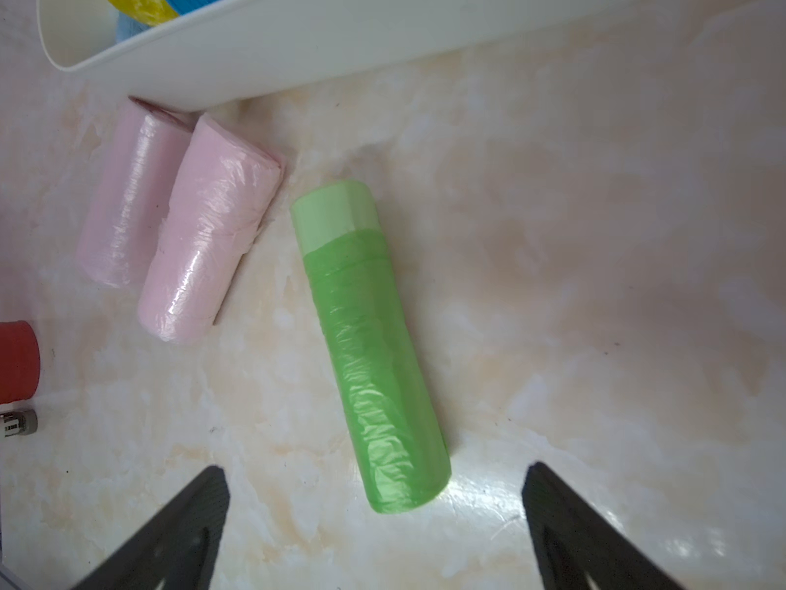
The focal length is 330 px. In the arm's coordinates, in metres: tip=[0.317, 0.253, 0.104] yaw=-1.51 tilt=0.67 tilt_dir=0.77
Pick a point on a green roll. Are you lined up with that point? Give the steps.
Green roll: pixel (401, 451)
Where the gripper would land if it went straight down: (450, 403)
Error right in the image ≈ -0.014 m
Error up in the image ≈ -0.012 m
Image right, in the arm's axes = (cos(yaw), sin(yaw)) = (cos(-1.51), sin(-1.51)) = (0.061, -0.998)
Image up, in the arm's axes = (-sin(yaw), cos(yaw)) = (0.998, 0.061)
Move = error right × image right + error up × image up = -0.014 × (0.061, -0.998) + (-0.012) × (0.998, 0.061) = (-0.013, 0.013) m
New position = tip + move = (0.317, 0.253) + (-0.013, 0.013) = (0.304, 0.266) m
Length of the move = √((-0.013)² + 0.013²) = 0.018 m
Lined up (within 0.02 m)? 0.018 < 0.02, so yes
